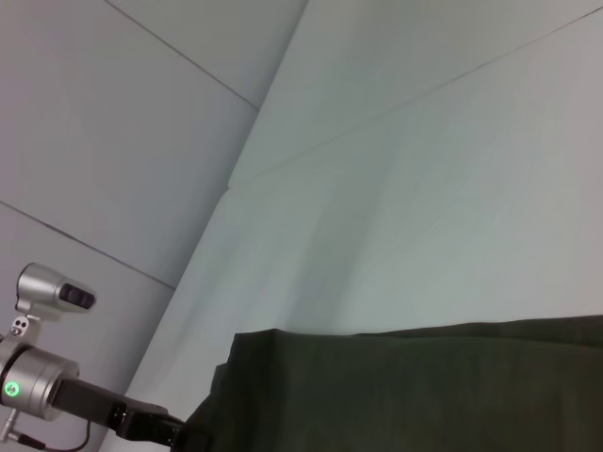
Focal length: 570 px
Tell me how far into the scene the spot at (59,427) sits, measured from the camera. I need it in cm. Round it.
It's roughly 94 centimeters from the lens.
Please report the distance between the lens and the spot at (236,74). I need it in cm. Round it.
Maybe 116 centimeters.
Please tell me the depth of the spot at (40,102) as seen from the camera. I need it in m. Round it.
Somewhere near 0.96 meters.
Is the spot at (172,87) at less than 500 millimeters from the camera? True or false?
false
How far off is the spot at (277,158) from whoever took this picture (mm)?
918 millimeters.
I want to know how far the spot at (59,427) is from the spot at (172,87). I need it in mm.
roughly 629 millimeters
